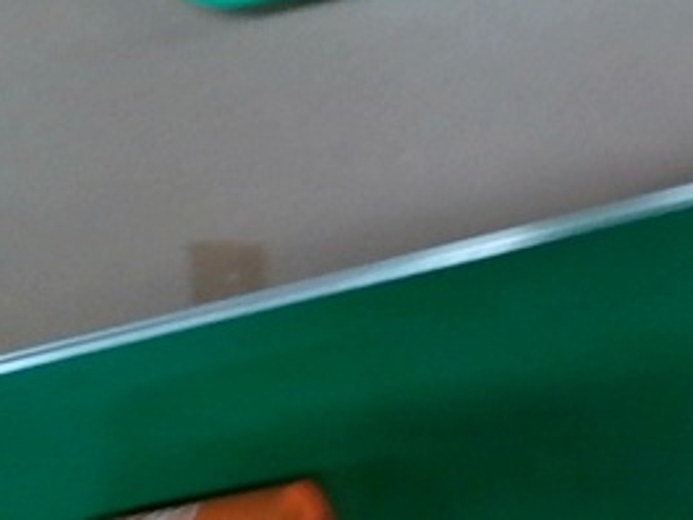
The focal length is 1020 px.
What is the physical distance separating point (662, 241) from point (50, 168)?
0.229 metres

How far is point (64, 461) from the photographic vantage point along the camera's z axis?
33.0 centimetres

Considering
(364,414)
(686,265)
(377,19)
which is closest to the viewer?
(686,265)

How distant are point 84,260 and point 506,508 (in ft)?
0.613

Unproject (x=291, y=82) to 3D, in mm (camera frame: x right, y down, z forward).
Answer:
(-18, -63, 361)

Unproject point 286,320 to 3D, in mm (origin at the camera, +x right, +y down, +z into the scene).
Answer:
(-17, 17, 303)

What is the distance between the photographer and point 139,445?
1.059ft

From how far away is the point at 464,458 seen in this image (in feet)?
0.984

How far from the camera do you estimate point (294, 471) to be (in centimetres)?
31.3

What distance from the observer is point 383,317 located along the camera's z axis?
297 mm

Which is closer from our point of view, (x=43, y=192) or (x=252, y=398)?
(x=252, y=398)

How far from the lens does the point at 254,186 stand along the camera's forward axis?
372mm

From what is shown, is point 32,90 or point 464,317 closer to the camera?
point 464,317

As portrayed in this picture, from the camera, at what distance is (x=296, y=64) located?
1.177 ft

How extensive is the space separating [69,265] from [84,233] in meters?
0.014

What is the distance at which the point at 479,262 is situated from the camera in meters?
0.286

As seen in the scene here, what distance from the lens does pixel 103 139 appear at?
0.382 meters

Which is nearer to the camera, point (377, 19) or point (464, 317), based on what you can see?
point (464, 317)

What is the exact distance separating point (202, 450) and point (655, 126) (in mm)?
181

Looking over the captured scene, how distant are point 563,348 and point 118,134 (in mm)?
186

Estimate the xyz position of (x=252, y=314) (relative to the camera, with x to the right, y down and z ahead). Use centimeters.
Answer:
(-2.7, 1.6, 30.6)

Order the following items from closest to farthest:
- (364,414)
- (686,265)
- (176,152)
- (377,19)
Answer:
(686,265) < (364,414) < (377,19) < (176,152)

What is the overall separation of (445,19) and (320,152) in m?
0.065
